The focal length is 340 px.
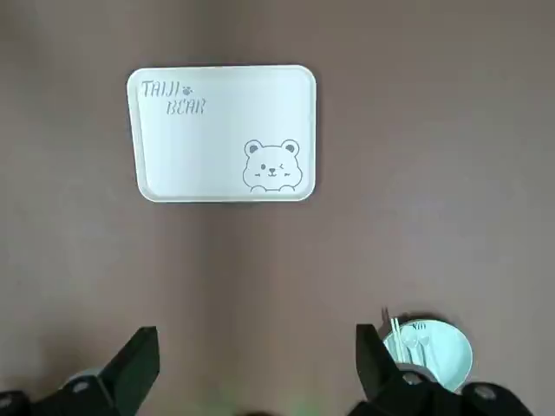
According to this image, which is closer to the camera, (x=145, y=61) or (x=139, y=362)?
(x=139, y=362)

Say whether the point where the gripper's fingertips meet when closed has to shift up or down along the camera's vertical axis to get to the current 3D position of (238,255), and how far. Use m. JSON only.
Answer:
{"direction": "down", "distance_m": 0.029}

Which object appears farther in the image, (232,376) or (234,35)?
(232,376)

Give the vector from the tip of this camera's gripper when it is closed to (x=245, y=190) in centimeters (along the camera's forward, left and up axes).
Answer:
(43.1, 4.9, 8.8)

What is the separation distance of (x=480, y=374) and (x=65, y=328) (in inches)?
32.94

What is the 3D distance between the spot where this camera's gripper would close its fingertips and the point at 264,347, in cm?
55.5

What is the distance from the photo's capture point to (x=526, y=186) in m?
0.57

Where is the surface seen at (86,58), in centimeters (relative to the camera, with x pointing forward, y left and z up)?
(54.2, 31.3, 24.6)

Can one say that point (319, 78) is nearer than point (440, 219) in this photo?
Yes

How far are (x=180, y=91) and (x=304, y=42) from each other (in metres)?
0.21

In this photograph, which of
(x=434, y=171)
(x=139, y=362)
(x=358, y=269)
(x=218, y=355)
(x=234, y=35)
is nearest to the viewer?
(x=139, y=362)

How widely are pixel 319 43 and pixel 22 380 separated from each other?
2.888ft

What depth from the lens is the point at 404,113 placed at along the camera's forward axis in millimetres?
550

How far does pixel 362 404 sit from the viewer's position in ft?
0.26

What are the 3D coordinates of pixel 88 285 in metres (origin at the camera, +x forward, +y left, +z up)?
(0.641, 0.365, -0.146)

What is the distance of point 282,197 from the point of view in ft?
1.93

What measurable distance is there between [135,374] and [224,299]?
0.54 m

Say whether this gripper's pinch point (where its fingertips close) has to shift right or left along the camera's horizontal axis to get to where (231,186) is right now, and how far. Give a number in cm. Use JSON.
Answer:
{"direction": "left", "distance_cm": 7.3}

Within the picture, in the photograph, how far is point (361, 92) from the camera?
543mm

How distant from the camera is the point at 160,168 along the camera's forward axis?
1.907ft

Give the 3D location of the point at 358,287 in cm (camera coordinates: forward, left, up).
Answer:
(62.7, -15.0, -14.6)

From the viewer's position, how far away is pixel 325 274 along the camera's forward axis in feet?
2.04

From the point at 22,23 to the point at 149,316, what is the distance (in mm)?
543

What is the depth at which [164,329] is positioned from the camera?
0.66m

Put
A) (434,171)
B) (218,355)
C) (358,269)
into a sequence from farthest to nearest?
1. (218,355)
2. (358,269)
3. (434,171)

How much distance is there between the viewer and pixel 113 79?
0.55 meters

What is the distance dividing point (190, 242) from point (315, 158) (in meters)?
0.27
